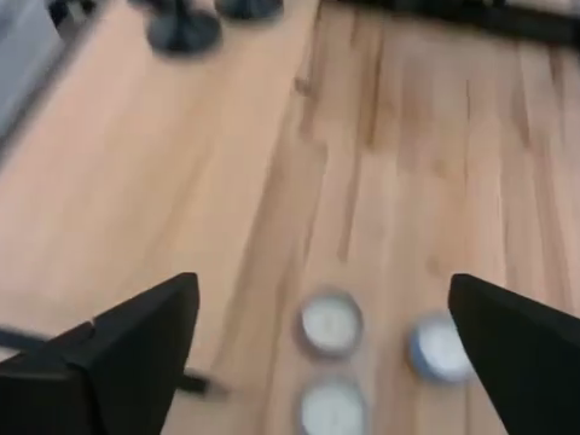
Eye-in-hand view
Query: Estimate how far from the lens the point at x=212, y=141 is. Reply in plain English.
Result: 32.0 centimeters, roughly.
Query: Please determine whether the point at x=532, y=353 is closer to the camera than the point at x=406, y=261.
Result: yes
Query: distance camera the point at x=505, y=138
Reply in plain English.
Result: Its depth is about 53.2 centimeters.
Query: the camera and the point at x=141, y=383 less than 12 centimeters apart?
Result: yes
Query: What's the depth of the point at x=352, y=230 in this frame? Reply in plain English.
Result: Looks like 45.1 centimeters.
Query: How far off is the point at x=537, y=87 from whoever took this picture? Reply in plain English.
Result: Maybe 58.2 centimeters.
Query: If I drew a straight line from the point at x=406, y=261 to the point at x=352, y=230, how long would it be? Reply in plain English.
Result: I get 7.0 centimeters.
